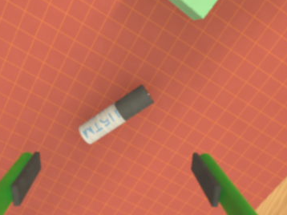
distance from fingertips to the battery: 3.4 inches
